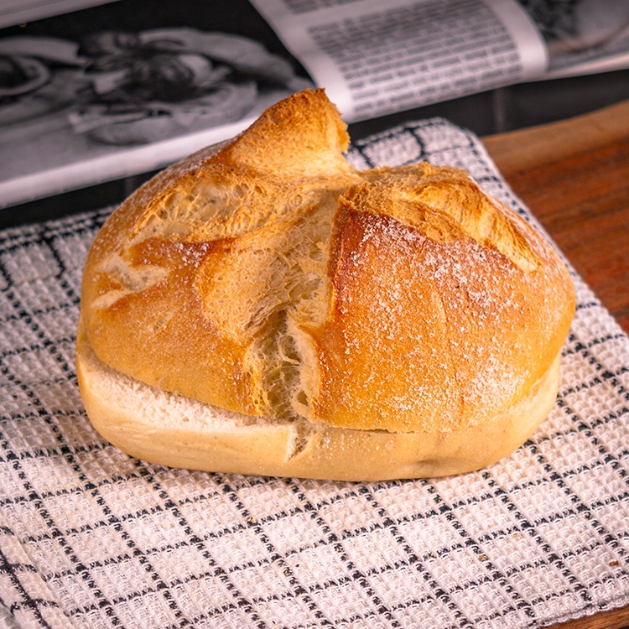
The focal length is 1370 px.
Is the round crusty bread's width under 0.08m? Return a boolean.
False
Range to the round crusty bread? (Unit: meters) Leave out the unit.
0.417
